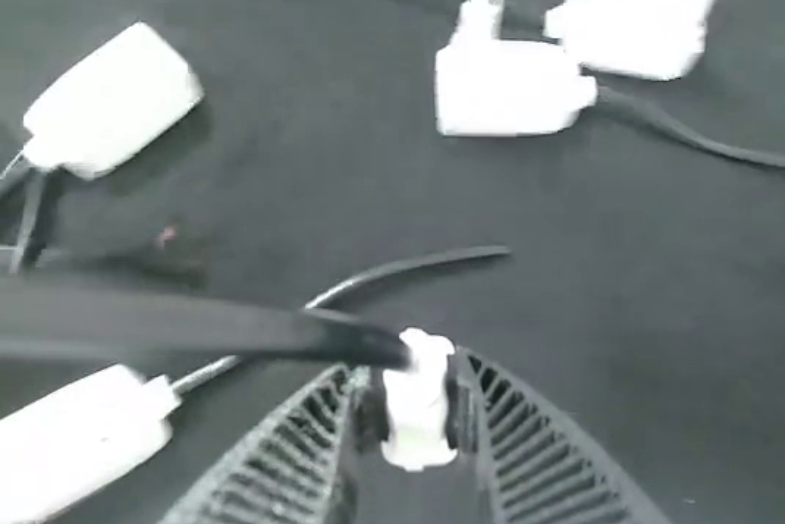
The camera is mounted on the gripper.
Panning a tight window horizontally from the white plug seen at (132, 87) toward the white corded block seen at (634, 28): is that a pan to the right or left?
right

Which of the white corded block seen at (634, 28) or the white plug does not have the other one to its right, from the camera's view?
the white corded block

